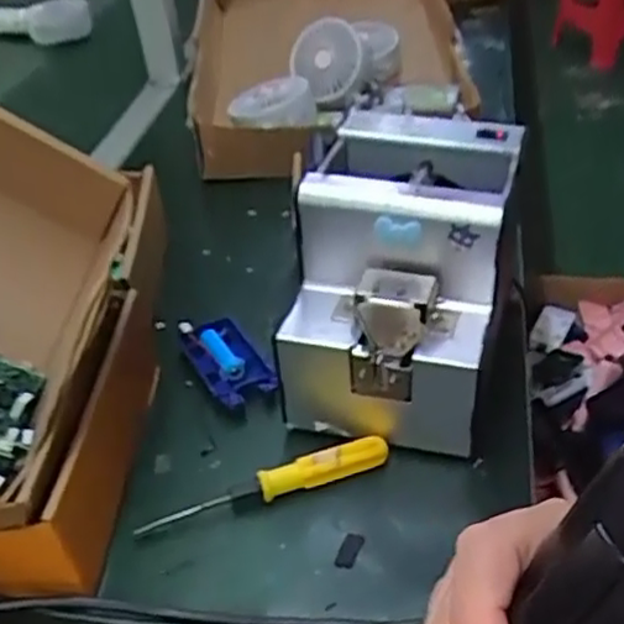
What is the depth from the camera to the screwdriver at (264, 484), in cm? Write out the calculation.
Edge pixels: (135, 529), (389, 449)
Actual size across the line of sight: about 16.3 cm
Size in the image = sqrt((389 - 135)^2 + (529 - 449)^2) = 266 px
Focal length: about 790 px
Depth = focal length * actual size / size in the image = 790 * 16.3 / 266 = 48.4 cm
